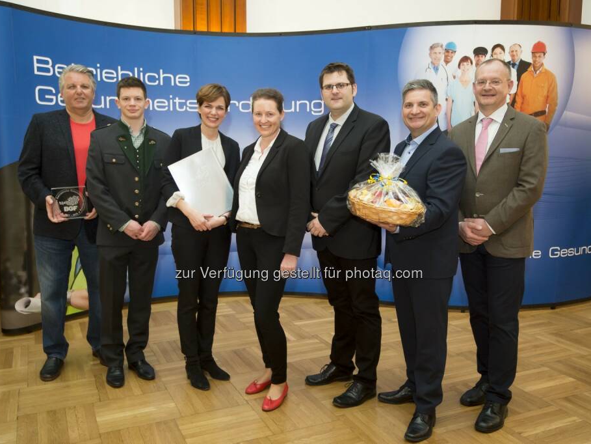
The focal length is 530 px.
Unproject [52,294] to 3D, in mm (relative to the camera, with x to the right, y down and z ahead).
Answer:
(-1641, 489, 3626)

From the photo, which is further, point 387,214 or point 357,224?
point 357,224

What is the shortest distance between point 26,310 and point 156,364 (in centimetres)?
138

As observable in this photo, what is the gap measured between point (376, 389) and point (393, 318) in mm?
1704

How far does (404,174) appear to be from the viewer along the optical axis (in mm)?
2604

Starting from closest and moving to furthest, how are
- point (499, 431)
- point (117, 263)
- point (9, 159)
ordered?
1. point (499, 431)
2. point (117, 263)
3. point (9, 159)

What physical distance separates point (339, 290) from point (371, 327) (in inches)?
11.4

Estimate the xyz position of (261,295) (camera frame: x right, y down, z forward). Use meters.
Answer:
(-0.18, 0.39, 2.84)

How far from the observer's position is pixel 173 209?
309 centimetres

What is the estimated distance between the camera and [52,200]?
11.0 feet

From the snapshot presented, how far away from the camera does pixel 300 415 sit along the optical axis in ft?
9.58

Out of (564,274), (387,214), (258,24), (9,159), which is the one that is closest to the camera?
(387,214)

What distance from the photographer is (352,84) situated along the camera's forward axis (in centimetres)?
288

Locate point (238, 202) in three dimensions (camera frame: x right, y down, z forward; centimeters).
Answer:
(-31, -10, 292)

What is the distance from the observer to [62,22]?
4394 millimetres

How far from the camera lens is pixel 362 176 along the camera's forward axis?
279 cm

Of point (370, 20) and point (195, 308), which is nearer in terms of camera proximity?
point (195, 308)

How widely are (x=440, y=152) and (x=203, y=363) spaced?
6.58 feet

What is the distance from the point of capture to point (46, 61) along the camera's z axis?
4.30m

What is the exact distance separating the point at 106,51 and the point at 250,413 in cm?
340

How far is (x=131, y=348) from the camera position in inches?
137

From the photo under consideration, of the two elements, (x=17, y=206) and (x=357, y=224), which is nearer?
(x=357, y=224)

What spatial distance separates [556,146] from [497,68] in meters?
2.55
